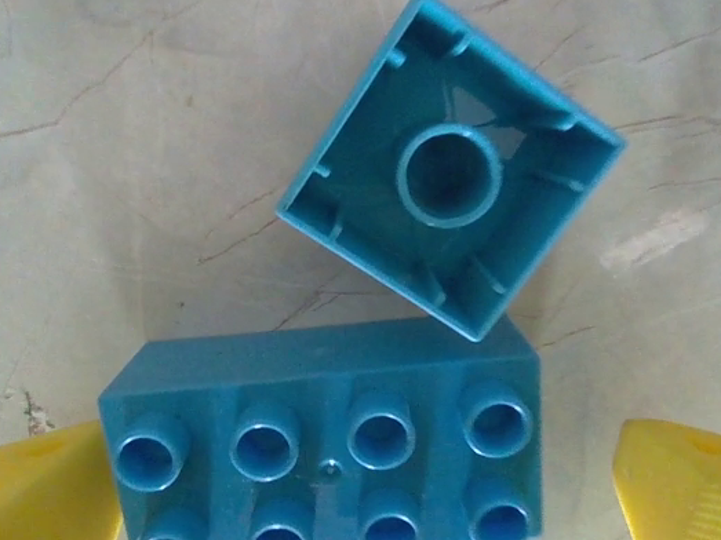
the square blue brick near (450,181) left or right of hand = right
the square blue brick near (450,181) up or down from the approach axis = up
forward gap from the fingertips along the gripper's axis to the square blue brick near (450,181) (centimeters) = 1.2
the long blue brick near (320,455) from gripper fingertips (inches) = 0.7
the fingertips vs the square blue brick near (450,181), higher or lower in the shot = lower
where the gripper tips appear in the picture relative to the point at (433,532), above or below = above
